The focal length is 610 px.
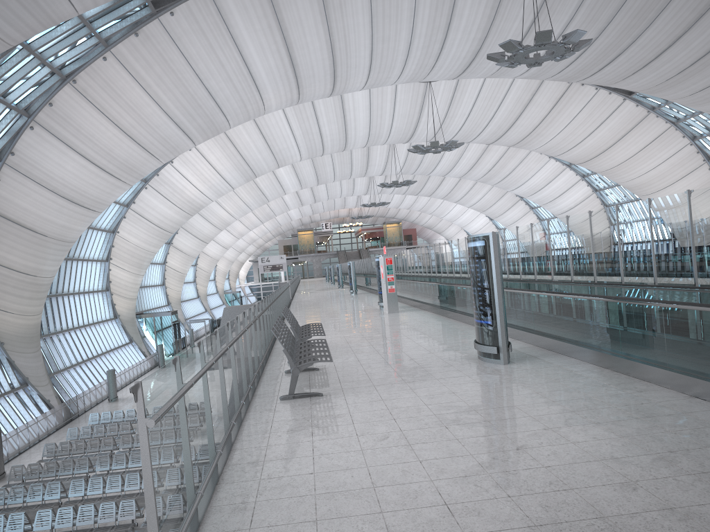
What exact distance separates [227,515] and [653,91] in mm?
39501

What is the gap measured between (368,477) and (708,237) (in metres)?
6.06

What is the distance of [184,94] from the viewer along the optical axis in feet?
92.7

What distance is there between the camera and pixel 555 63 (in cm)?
3359

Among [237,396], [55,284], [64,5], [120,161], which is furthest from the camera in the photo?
[55,284]

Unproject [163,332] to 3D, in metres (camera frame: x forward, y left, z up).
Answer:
(53.25, 16.54, -5.79)

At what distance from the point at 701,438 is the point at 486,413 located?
193 centimetres

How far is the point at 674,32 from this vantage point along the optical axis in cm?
3023

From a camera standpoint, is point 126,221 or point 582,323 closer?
point 582,323

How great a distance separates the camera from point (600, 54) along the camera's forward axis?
106ft

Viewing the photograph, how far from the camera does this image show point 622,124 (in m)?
47.6

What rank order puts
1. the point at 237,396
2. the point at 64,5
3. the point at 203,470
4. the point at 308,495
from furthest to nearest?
the point at 64,5
the point at 237,396
the point at 203,470
the point at 308,495

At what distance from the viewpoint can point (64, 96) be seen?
25530mm

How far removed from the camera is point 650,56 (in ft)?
106

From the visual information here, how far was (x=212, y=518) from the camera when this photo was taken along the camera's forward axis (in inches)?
159

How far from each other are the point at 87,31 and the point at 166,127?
715cm

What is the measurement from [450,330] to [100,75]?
65.2 feet

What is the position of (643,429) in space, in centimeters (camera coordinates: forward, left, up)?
(513, -241, -136)

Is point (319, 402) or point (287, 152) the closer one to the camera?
point (319, 402)

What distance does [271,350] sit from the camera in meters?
12.6

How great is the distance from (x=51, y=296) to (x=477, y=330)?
33.7 metres

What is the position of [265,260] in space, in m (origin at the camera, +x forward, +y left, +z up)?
(34.63, 5.06, 0.33)

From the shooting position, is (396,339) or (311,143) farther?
(311,143)
